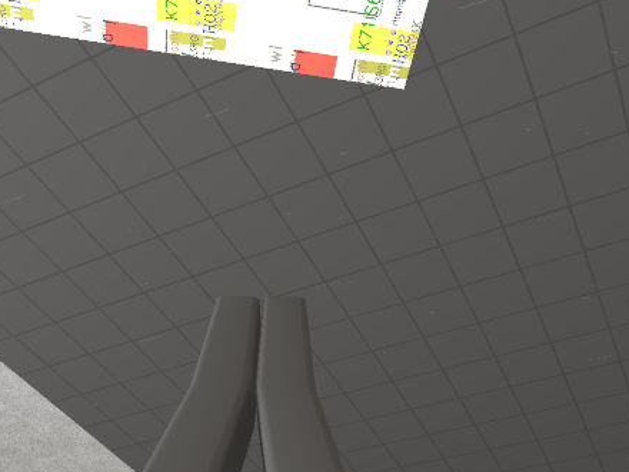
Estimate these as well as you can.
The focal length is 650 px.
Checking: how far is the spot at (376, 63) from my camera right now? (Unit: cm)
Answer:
Approximately 39.1 cm
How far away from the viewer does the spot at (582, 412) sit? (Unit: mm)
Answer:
Approximately 626 mm
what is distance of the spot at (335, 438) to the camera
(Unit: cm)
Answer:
Approximately 67.4 cm
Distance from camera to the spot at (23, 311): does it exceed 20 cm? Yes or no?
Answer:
Yes
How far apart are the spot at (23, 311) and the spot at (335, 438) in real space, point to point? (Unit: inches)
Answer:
Approximately 12.8 in
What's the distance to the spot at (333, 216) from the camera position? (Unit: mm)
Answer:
Approximately 475 mm
